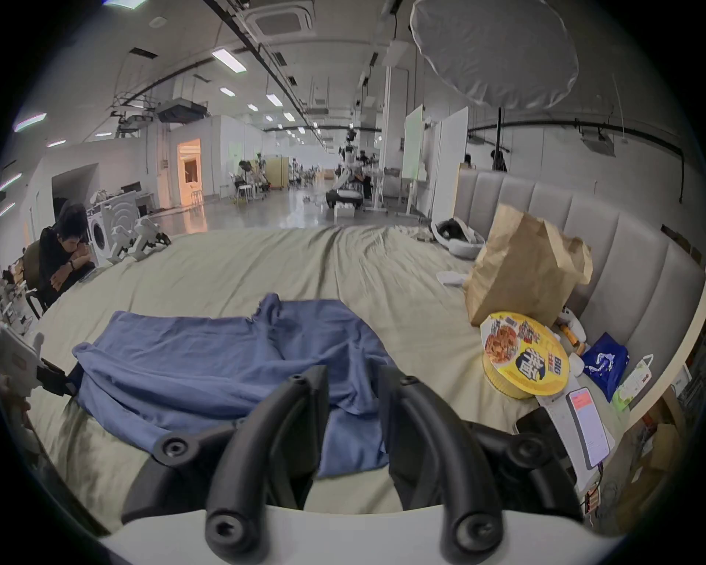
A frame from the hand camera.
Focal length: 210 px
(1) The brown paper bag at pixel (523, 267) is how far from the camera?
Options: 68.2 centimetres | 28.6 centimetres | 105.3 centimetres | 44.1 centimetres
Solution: 28.6 centimetres
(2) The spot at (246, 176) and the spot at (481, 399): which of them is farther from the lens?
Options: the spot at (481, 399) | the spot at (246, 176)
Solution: the spot at (246, 176)
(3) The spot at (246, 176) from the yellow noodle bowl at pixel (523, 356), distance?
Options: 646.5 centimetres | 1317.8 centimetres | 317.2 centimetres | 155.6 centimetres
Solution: 646.5 centimetres
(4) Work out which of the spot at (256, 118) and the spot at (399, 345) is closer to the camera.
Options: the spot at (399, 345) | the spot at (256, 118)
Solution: the spot at (399, 345)
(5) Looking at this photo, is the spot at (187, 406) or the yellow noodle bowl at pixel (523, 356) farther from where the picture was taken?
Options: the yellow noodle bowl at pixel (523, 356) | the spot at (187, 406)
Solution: the yellow noodle bowl at pixel (523, 356)
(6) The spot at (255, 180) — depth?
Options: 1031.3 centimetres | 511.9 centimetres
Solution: 511.9 centimetres
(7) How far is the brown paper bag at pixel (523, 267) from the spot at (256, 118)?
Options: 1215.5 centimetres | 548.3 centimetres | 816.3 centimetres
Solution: 816.3 centimetres
